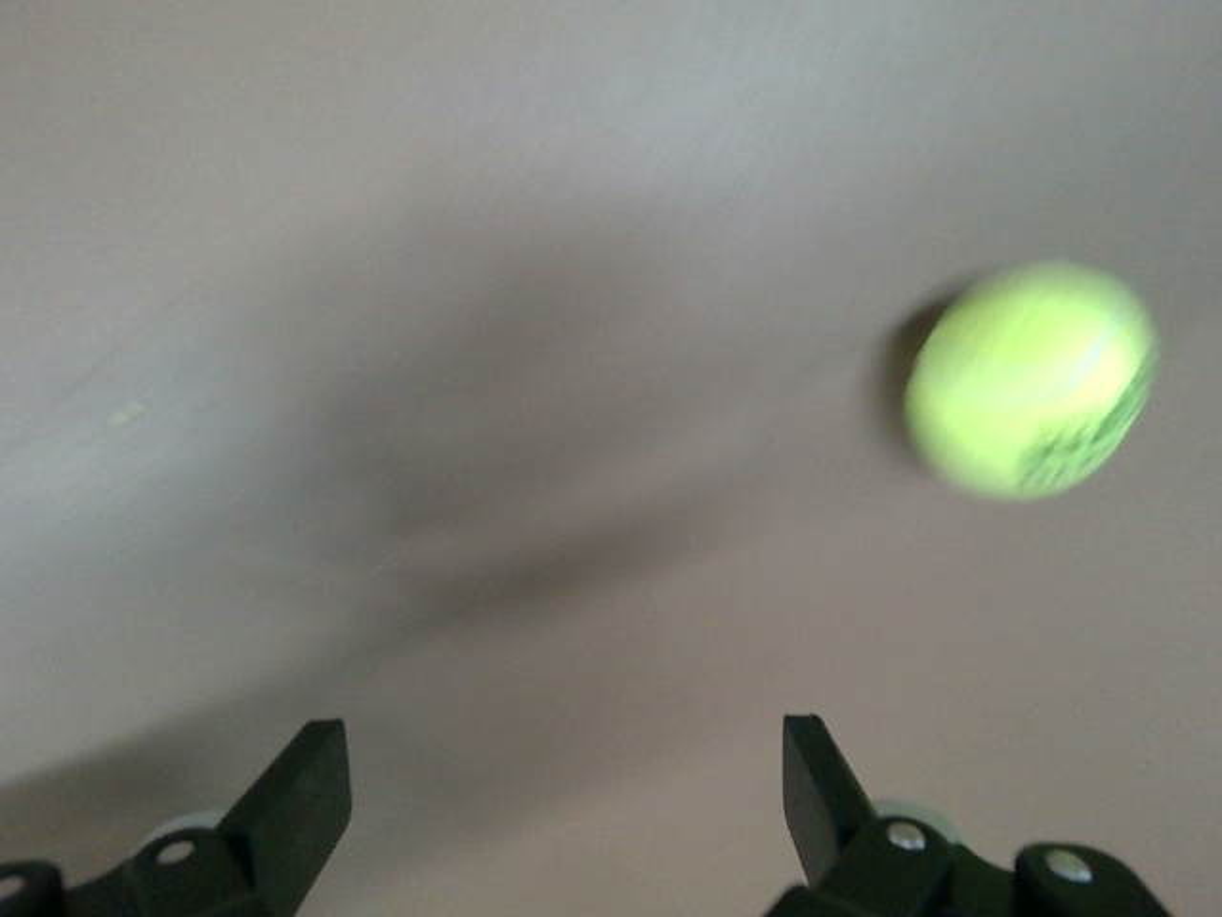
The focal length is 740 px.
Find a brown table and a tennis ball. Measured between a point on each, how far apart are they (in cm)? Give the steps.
Brown table: at (289, 230), depth: about 25.7 cm
Tennis ball: at (1032, 381), depth: about 22.5 cm
Difference across the image: about 24.8 cm
Depth difference = 25.7 - 22.5 = 3.2 cm
Total distance = sqrt(difference across the image^2 + depth difference^2) = sqrt(24.8^2 + 3.2^2) = 25.0 cm
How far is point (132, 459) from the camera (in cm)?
28.4
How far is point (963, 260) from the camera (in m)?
0.26
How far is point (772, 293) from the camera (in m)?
0.27
